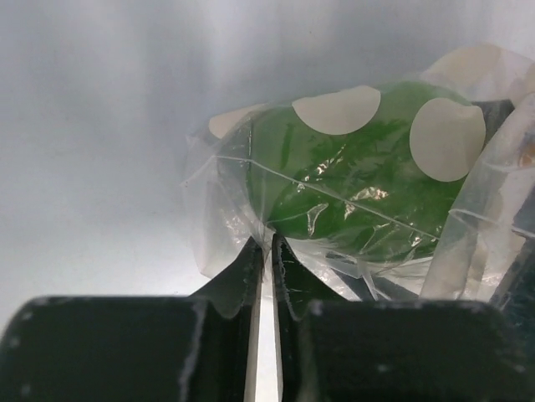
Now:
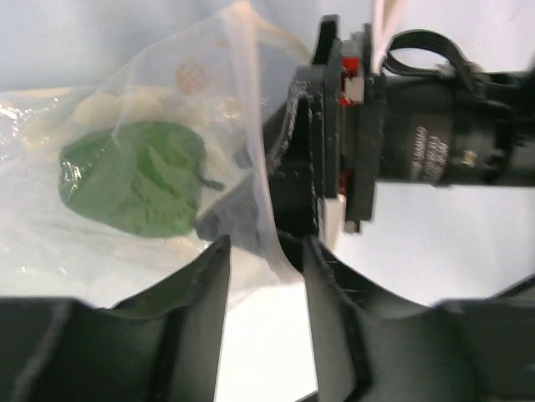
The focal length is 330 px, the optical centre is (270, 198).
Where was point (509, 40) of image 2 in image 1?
out of view
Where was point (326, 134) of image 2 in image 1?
moved
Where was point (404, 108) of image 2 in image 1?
out of view
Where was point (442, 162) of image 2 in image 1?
out of view
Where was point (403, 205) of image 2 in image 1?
out of view
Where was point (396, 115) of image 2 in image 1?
out of view
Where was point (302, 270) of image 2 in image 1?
moved
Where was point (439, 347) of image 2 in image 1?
on the gripper
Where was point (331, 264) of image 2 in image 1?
on the gripper
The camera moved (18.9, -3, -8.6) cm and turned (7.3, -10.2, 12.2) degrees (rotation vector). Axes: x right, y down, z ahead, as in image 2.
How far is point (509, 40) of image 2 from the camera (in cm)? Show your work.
Match in image 1: out of view, so can't triangulate
Depth by eye ≈ 31.2 cm
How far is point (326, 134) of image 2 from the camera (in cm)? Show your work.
Match in image 1: it moved, so can't triangulate
Depth by eye ≈ 12.5 cm
